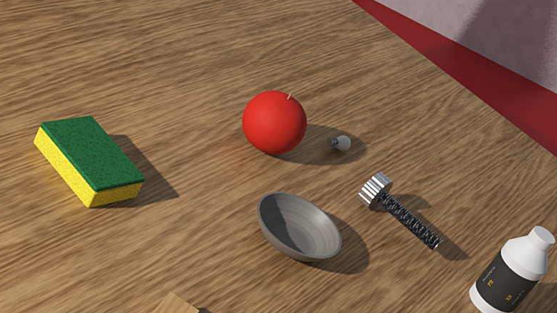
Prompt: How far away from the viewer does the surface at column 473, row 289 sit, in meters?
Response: 1.27 m

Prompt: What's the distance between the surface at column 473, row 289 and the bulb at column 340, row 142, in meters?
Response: 0.27 m

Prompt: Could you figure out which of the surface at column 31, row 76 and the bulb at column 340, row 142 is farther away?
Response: The bulb at column 340, row 142

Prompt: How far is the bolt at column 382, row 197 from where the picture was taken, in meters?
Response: 1.30 m

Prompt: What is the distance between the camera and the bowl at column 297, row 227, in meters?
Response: 1.21 m

